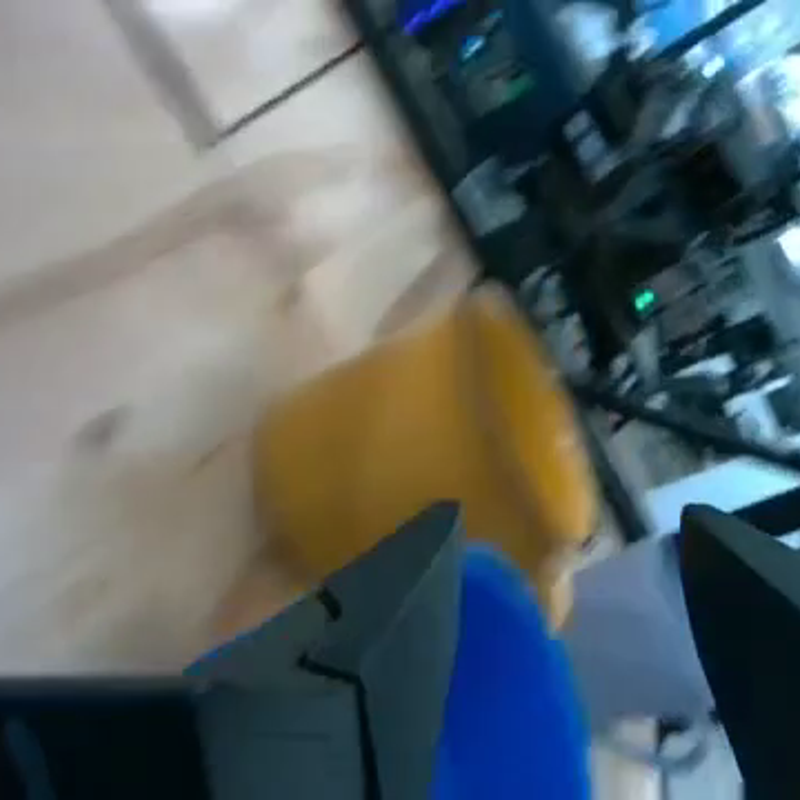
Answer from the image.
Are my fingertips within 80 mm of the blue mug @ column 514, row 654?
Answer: no
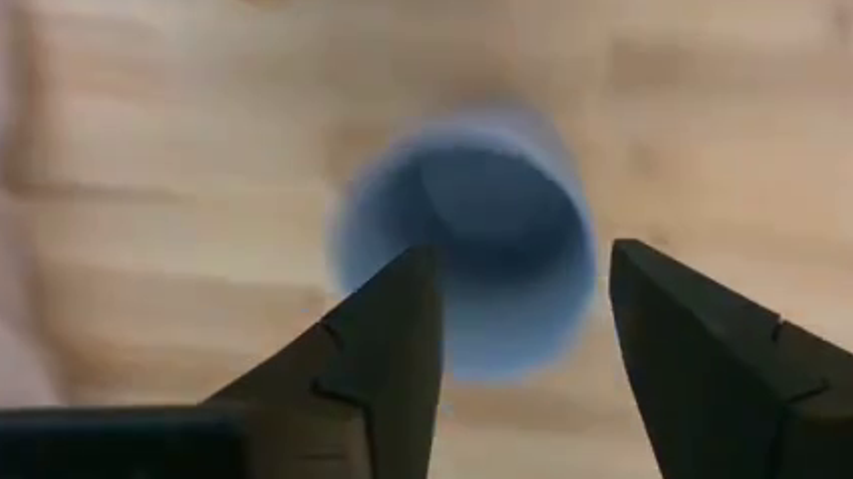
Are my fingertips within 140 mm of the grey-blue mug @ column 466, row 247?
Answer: no
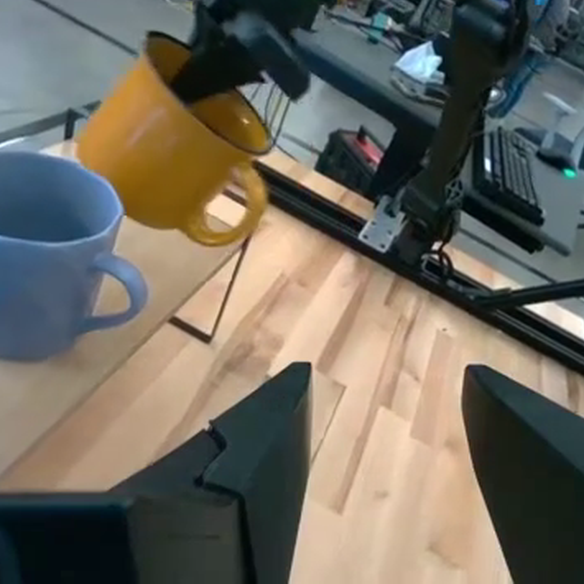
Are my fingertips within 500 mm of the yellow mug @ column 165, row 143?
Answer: yes
